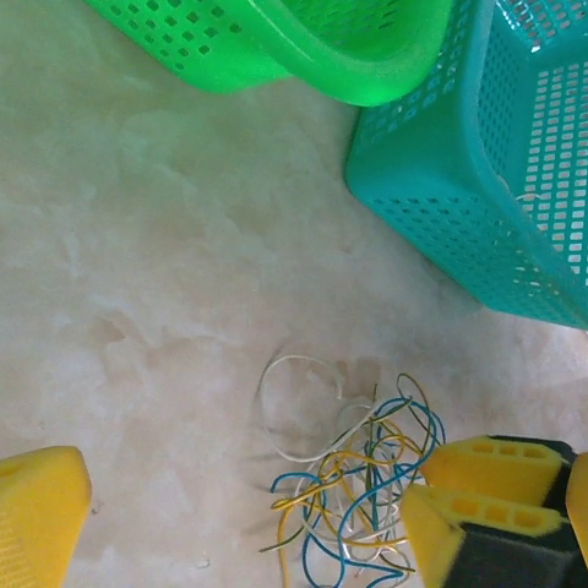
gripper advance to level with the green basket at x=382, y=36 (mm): 149
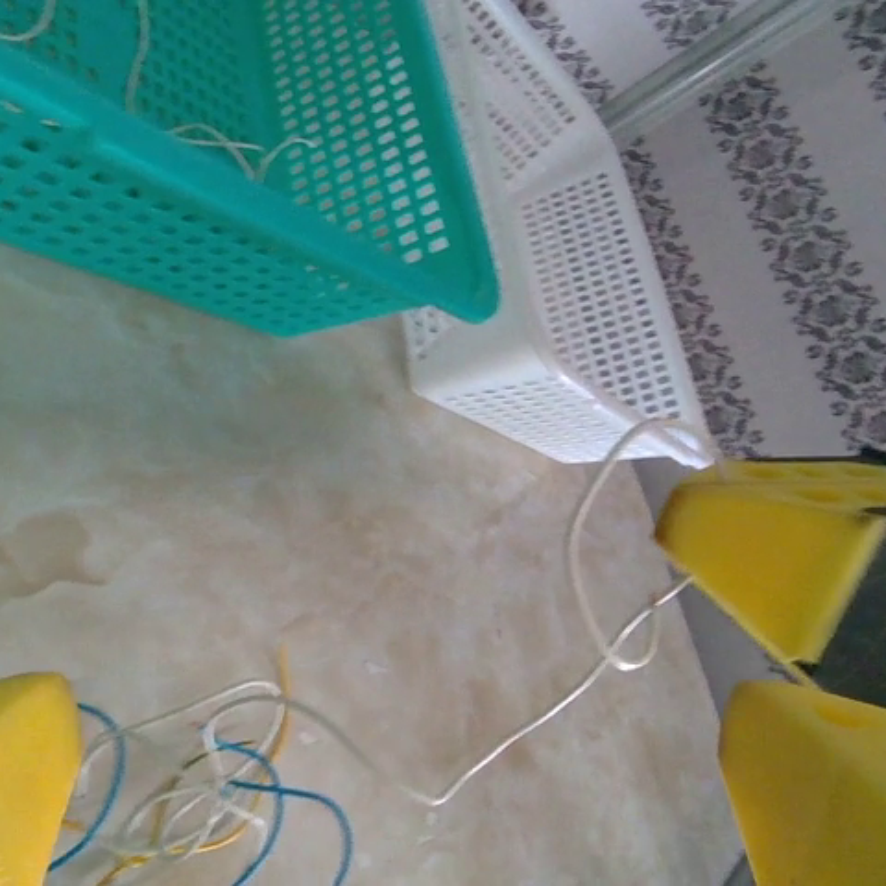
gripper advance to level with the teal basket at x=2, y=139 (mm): 143
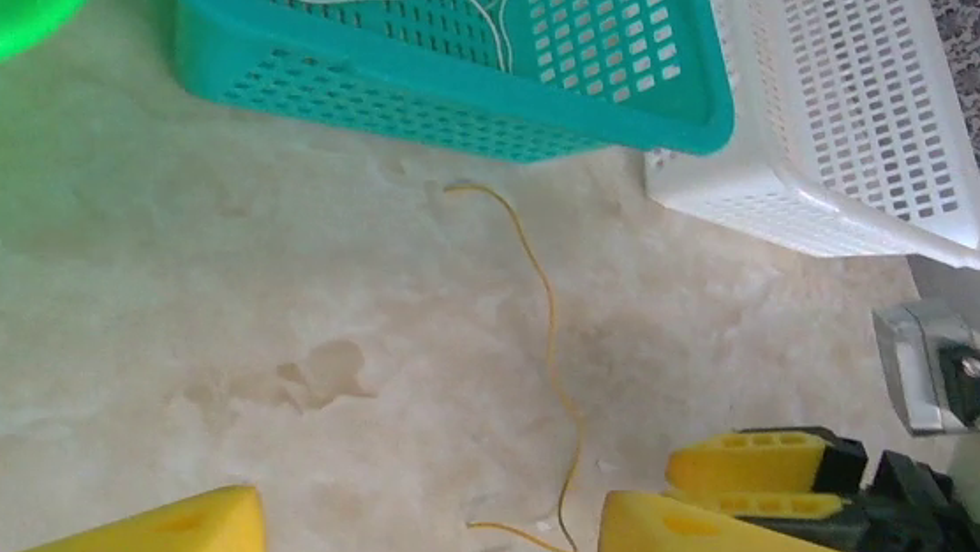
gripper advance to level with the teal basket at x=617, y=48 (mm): 301
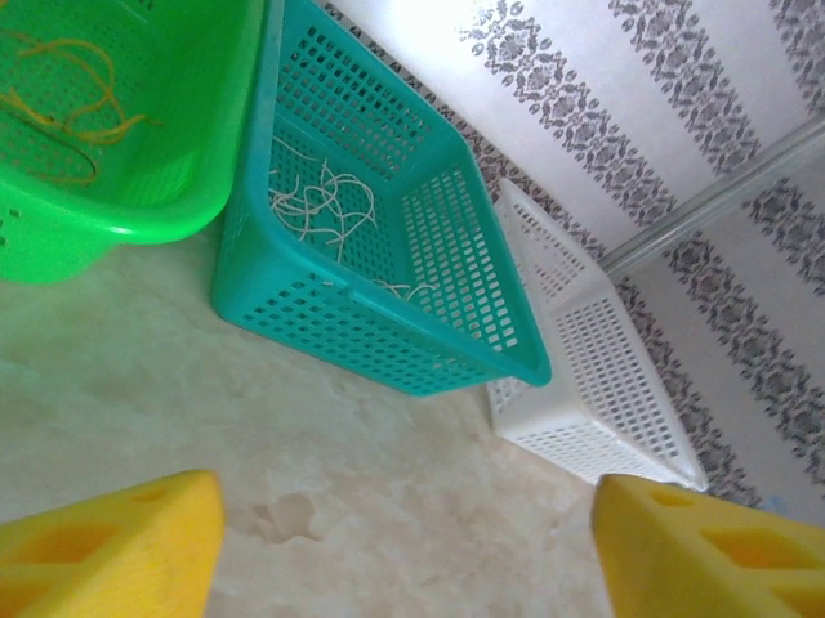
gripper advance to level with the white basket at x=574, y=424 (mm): 267
